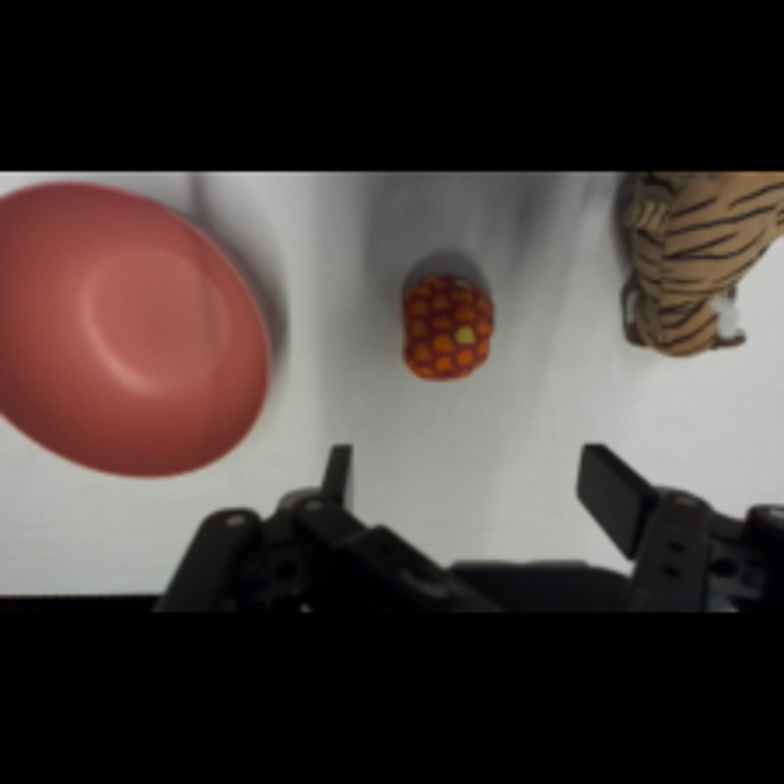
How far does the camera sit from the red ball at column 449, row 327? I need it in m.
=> 0.251 m
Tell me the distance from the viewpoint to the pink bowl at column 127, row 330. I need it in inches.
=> 11.5 in
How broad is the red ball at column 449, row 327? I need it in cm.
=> 5.2 cm
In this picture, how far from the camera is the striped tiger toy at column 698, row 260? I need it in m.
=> 0.224 m
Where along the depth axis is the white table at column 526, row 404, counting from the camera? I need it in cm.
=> 32.4 cm
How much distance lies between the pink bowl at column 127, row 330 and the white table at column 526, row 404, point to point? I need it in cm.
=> 29.1 cm
